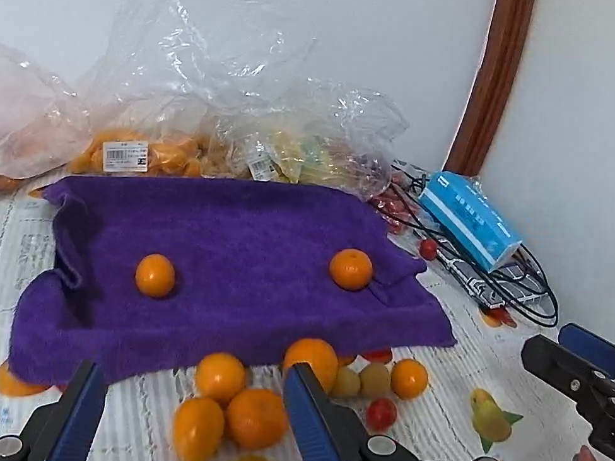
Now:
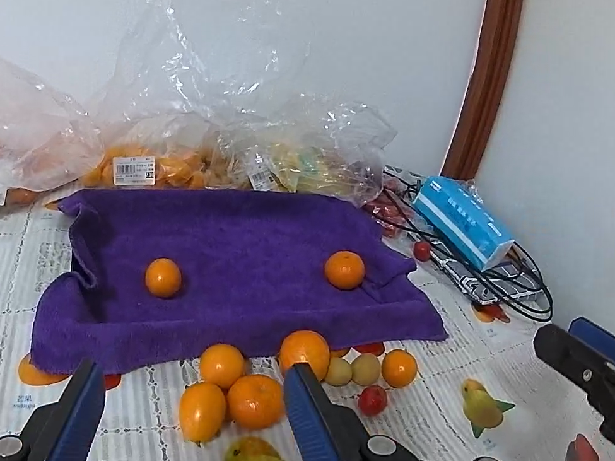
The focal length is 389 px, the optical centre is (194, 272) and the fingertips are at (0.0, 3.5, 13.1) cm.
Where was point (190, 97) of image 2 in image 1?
[189, 77]
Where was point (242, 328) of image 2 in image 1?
[242, 334]
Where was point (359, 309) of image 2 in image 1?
[366, 313]
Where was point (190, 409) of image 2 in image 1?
[185, 427]
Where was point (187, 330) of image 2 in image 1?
[182, 338]
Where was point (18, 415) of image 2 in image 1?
out of view
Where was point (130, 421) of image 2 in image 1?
[118, 439]
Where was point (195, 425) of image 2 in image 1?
[190, 445]
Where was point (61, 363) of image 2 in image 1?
[42, 372]
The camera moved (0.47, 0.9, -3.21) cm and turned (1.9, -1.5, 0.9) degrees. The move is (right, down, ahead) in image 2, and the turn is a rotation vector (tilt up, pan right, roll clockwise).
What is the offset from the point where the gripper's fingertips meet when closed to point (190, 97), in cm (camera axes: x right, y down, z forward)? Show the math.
Match in image 1: (189, 77)
Lens distortion: too large to triangulate
Estimated depth ≈ 31.3 cm
Right of the camera ≈ -0.4 cm
Down from the camera ≈ -15.2 cm
Offset = (right, down, depth) - fingertips = (-0.4, -15.2, 31.3) - (0.0, 3.5, 13.1) = (-0.4, -18.7, 18.2) cm
Between the fingers? no
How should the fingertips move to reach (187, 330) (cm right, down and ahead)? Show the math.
Match in image 1: (182, 338)
Lens distortion: small
Corrected for the turn = (182, 338) rotated by (-1.9, 1.5, -0.9) degrees = (193, 351)
Parallax in y = 351 - 330 = 21 px
Pixels from centre = 351 - 272 = 79 px
Depth = (focal length · move down - pixels from centre · move ahead) / parallax = (389 · 0.9 - 79 · (-3.21)) / 21 = (350.1 - (-253.59)) / 21 = 603.69 / 21 = 28.7 cm
Right of the camera = (x - centre x) · depth / focal length = (187 - 194) · 28.7 / 389 = -0.5 cm
Down from the camera = (y - centre y) · depth / focal length = (330 - 272) · 28.7 / 389 = 4.3 cm
Offset = (right, down, depth) - fingertips = (-0.5, 4.3, 28.7) - (0.0, 3.5, 13.1) = (-0.5, 0.8, 15.6) cm
Between the fingers? no
